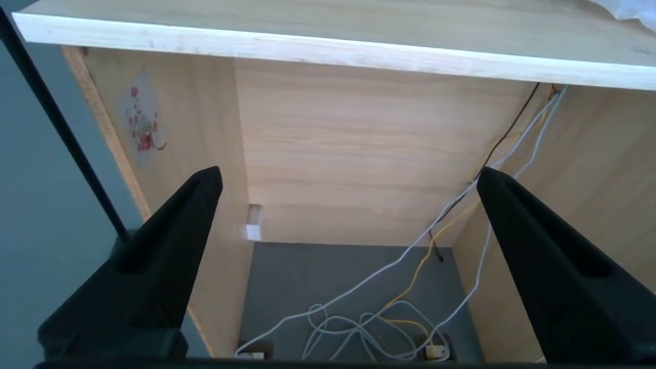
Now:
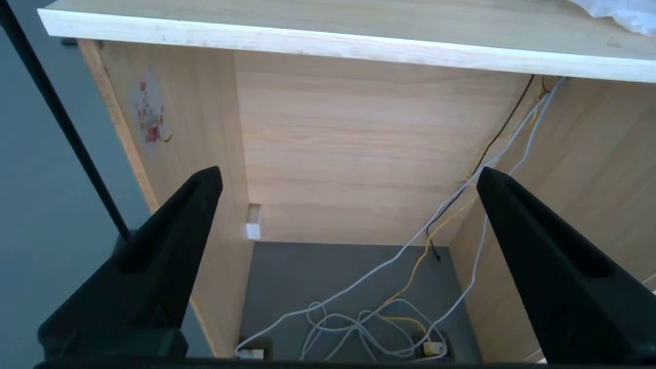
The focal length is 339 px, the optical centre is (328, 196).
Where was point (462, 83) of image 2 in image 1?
[469, 83]
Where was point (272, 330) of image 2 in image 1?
[272, 333]
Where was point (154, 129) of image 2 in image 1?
[147, 137]
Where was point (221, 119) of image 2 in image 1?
[220, 121]
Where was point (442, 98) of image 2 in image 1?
[447, 98]
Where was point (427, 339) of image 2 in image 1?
[430, 343]
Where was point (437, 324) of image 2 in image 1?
[439, 327]
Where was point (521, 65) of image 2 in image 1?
[541, 74]
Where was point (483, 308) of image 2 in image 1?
[486, 311]
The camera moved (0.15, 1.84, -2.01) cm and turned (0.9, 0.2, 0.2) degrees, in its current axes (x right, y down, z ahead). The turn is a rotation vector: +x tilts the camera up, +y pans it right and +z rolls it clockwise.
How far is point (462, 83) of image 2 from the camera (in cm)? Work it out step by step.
In image 1: (469, 83)
Lens distortion: small
Corrected for the turn = (469, 83) rotated by (-0.9, -0.2, -0.2) degrees = (467, 89)
Disparity in y = 89 - 83 = 6 px, too small to triangulate
Estimated depth ~ 80.6 cm
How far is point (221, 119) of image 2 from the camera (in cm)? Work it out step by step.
In image 1: (220, 121)
Lens distortion: small
Corrected for the turn = (220, 121) rotated by (-0.9, -0.2, -0.2) degrees = (219, 127)
Disparity in y = 127 - 119 = 8 px, too small to triangulate
Estimated depth ~ 66.9 cm
